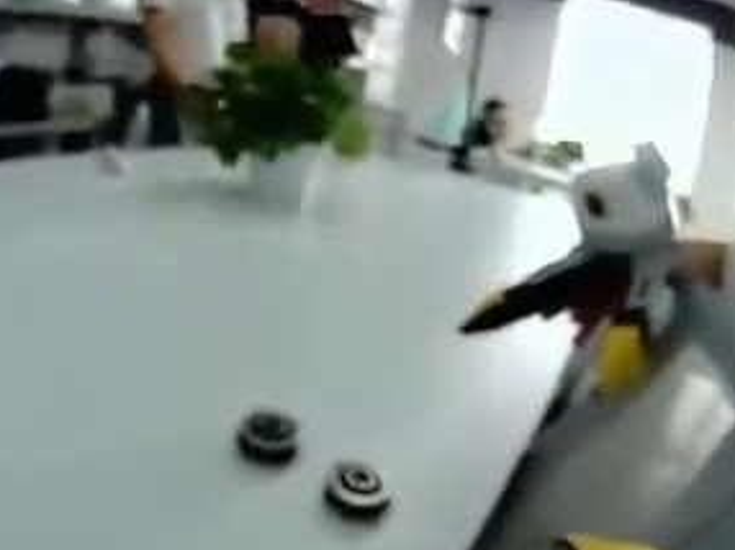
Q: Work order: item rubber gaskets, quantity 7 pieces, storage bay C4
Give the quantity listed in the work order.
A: 7 pieces
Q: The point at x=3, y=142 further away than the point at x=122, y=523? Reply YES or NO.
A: YES.
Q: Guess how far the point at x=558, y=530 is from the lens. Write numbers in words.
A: Three hundred twenty-three millimetres.
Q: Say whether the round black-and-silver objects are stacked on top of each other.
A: No, they are side by side
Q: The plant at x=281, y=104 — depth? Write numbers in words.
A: Nine hundred twenty-four millimetres.
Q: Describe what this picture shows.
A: A blurry indoor view of a white table with two round black-and-silver objects and a leafy potted plant, a white, black and yellow device held at the right, and people in the background.
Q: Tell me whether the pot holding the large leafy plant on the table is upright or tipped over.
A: Upright
